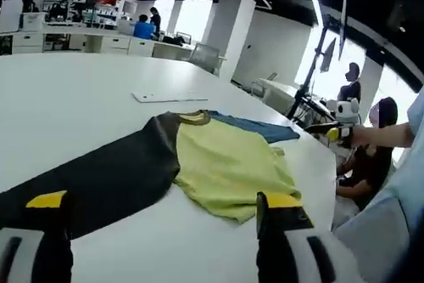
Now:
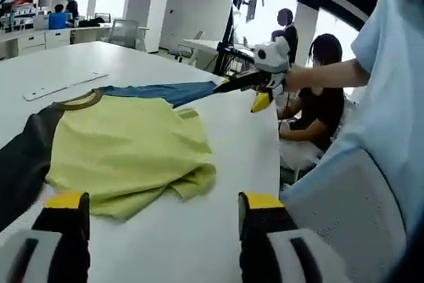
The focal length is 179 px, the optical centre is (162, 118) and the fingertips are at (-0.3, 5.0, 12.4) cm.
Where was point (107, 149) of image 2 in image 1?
[223, 165]
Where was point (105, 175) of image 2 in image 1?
[225, 186]
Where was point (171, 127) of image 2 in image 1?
[270, 160]
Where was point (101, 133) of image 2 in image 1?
[216, 151]
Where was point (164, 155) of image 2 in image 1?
[269, 179]
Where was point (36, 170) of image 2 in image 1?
[169, 169]
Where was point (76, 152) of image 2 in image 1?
[200, 162]
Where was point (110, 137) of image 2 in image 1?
[224, 155]
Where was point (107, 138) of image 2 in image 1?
[221, 155]
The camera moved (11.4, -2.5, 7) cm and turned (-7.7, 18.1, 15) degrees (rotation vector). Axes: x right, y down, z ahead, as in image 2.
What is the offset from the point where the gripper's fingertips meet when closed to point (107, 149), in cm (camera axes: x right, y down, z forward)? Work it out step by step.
In image 1: (223, 165)
Lens distortion: too large to triangulate
Estimated depth ≈ 26.7 cm
Right of the camera ≈ -8.5 cm
Down from the camera ≈ 4.7 cm
Offset = (right, down, depth) − fingertips = (-8.5, 4.7, 26.7) − (-0.3, 5.0, 12.4) = (-8.2, -0.3, 14.3) cm
Between the fingers? no
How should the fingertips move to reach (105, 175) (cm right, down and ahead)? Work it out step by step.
In image 1: (225, 186)
Lens distortion: too large to triangulate
Estimated depth ≈ 23.2 cm
Right of the camera ≈ -7.9 cm
Down from the camera ≈ 7.9 cm
Offset = (right, down, depth) − fingertips = (-7.9, 7.9, 23.2) − (-0.3, 5.0, 12.4) = (-7.6, 2.9, 10.8) cm
Between the fingers? no
